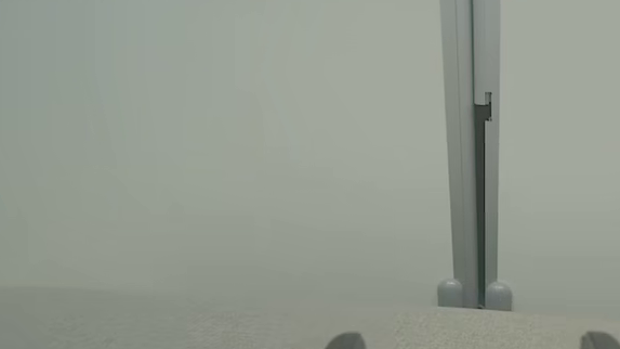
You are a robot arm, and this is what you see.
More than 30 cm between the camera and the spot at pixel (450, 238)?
Yes.
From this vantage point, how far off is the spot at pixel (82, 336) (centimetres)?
47.7
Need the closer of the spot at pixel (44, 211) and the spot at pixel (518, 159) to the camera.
spot at pixel (518, 159)
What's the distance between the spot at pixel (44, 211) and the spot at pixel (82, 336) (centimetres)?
62.9
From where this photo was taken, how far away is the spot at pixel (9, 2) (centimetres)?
94.4
